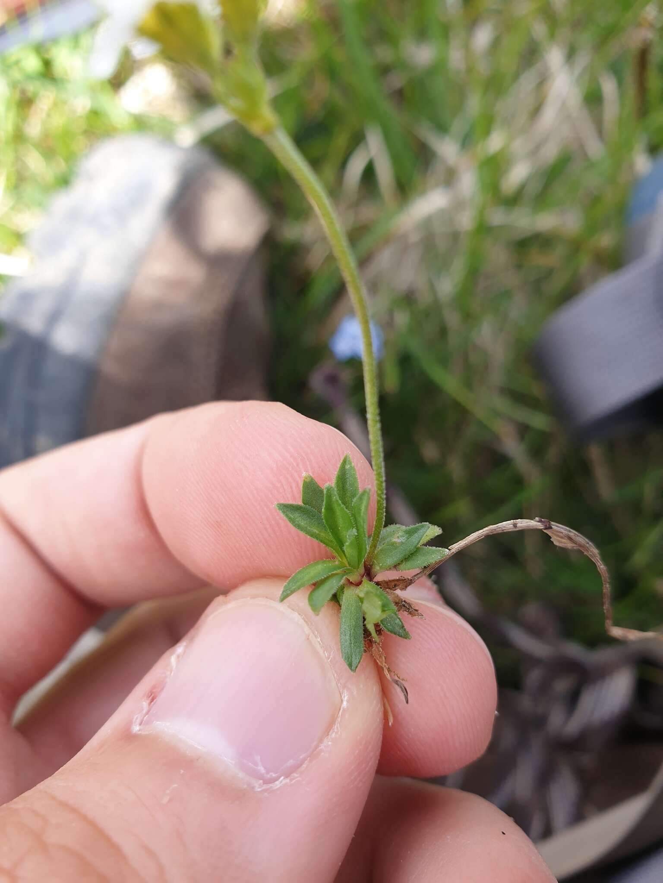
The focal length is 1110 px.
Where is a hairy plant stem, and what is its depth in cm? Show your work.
Location: (356, 296)
Edges: (279, 126), (370, 561)
Size in the image = sqrt((370 - 279)^2 + (561 - 126)^2) = 444 px
Physical size: about 3.5 cm
Depth = focal length * physical size / size in the image = 1110 * 3.5 / 444 = 8.8 cm
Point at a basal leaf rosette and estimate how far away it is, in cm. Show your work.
Location: (351, 560)
Edges: (339, 466), (379, 641)
Size in the image = sqrt((379 - 339)^2 + (641 - 466)^2) = 180 px
Physical size: about 1.5 cm
Depth = focal length * physical size / size in the image = 1110 * 1.5 / 180 = 9.2 cm
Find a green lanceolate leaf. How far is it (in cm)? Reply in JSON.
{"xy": [351, 630], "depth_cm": 9.4}
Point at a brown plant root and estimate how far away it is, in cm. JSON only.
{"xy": [387, 672], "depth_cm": 9.8}
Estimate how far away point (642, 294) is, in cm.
14.0
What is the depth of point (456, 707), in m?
0.105
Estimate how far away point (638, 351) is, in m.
0.142
